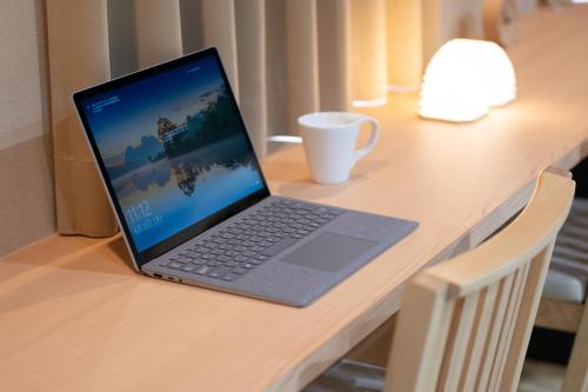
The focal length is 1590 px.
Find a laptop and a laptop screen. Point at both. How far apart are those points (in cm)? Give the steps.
Laptop: at (214, 190), depth ≈ 180.7 cm
Laptop screen: at (171, 148), depth ≈ 177.1 cm
Difference in the image plane ≈ 6.5 cm
Depth difference = 180.7 - 177.1 = 3.6 cm
Straight-line distance = sqrt(difference in the image plane^2 + depth difference^2) = sqrt(6.5^2 + 3.6^2) = 7.4 cm
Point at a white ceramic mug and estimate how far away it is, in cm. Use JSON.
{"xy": [334, 144], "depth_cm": 190.4}
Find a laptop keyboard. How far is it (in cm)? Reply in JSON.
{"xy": [252, 240], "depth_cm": 174.6}
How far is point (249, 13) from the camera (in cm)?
200.5
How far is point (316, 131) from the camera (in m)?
1.899
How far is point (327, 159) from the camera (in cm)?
191.4
